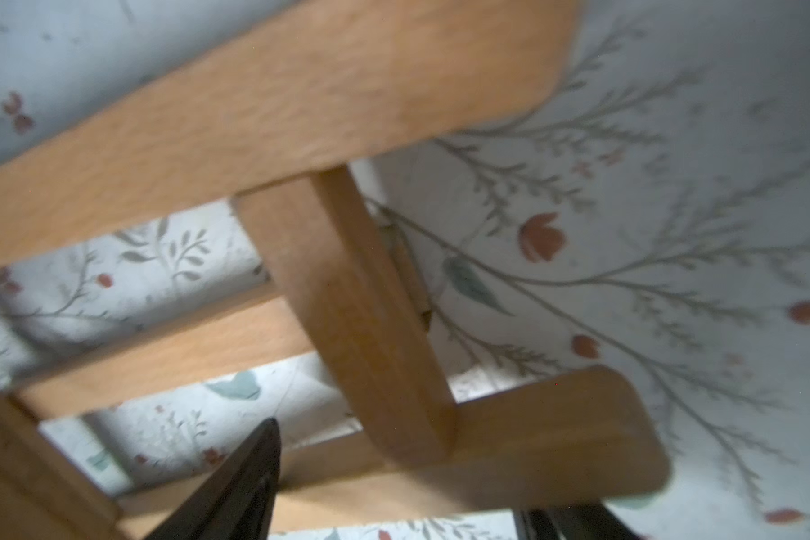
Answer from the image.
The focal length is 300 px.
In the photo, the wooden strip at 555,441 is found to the right of the gripper.
